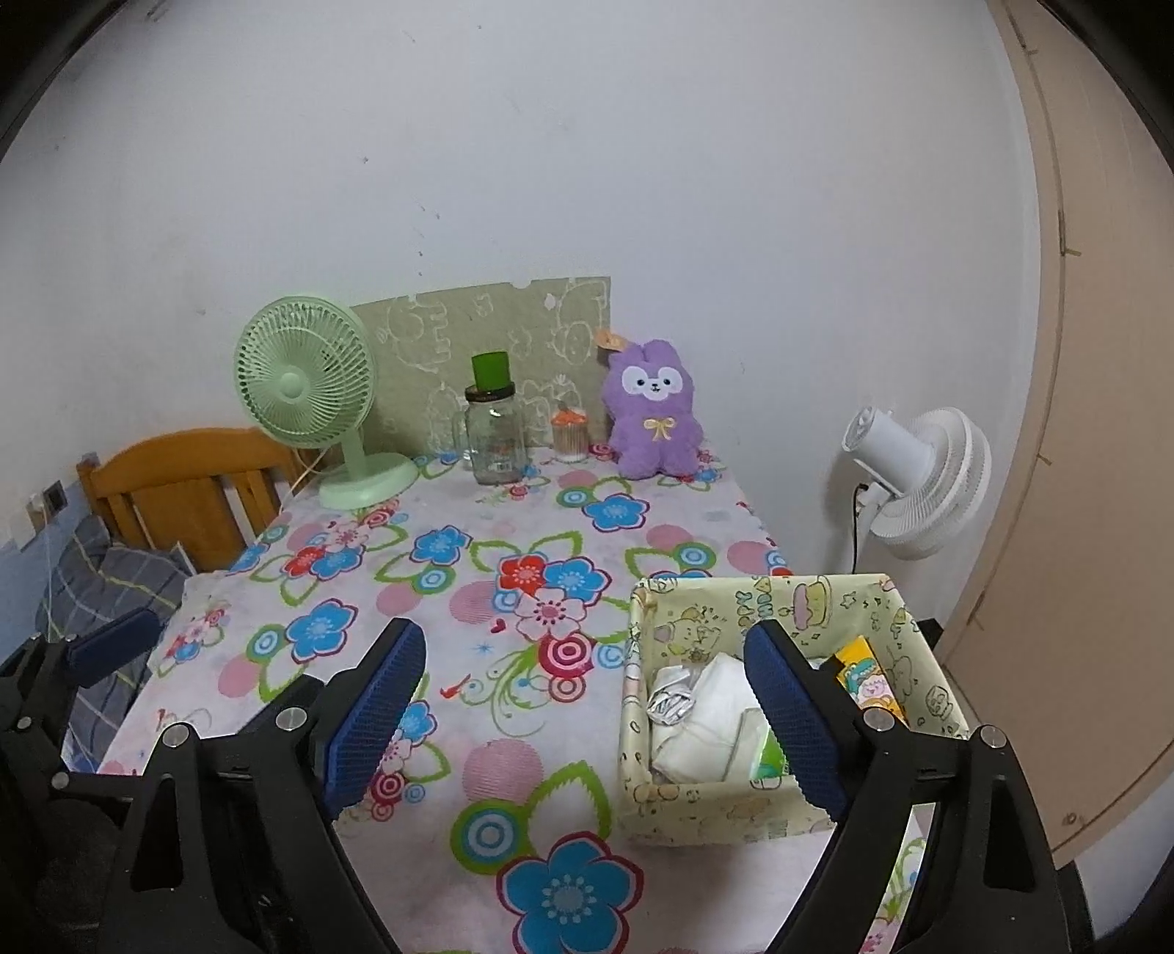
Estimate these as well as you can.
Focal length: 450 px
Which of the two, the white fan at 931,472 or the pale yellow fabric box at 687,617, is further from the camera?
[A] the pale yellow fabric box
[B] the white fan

B

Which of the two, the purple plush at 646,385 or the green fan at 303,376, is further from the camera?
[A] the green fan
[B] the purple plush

B

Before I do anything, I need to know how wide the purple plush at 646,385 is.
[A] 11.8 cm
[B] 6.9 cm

A

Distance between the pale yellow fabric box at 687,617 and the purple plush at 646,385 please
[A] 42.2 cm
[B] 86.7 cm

A

